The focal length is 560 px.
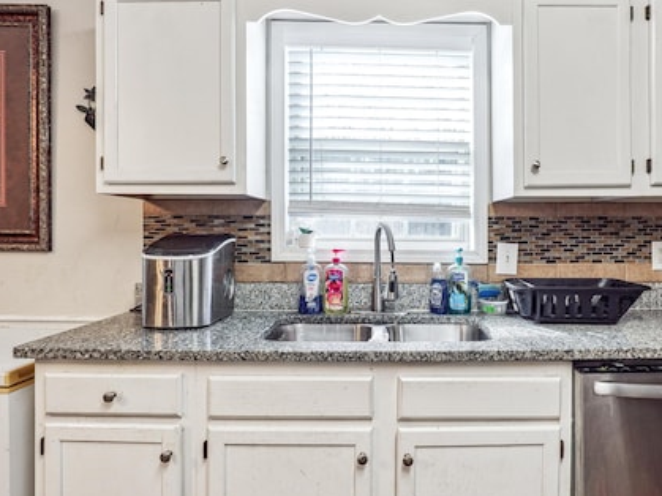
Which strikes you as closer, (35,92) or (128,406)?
(128,406)

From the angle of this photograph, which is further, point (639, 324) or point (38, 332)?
point (38, 332)

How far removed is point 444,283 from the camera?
81.0 inches

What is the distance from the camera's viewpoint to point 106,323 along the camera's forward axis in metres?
1.92

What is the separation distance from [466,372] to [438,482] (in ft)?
1.00

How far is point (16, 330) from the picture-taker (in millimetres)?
2285

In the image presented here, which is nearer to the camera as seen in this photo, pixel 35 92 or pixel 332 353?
pixel 332 353

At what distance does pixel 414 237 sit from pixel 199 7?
113 centimetres

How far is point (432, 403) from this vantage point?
1.48 metres

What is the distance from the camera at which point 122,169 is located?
1949 mm

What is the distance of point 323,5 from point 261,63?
35cm

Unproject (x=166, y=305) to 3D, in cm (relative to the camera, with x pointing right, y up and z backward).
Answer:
(-50, -18, -179)

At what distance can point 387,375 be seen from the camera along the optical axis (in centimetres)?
150

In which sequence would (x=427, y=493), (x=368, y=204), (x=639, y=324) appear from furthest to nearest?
1. (x=368, y=204)
2. (x=639, y=324)
3. (x=427, y=493)

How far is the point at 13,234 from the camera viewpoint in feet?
7.71

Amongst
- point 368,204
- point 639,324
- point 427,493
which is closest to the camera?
point 427,493

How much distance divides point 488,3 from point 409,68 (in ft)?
1.46

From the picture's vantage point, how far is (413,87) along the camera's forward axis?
87.6 inches

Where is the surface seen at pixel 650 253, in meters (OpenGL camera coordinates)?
(1.28, -0.02, -2.11)

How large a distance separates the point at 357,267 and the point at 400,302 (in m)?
0.22

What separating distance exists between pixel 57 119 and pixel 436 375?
1829 mm

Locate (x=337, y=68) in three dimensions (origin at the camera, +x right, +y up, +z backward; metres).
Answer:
(0.03, 0.72, -2.25)

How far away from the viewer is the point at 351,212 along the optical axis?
2259 millimetres
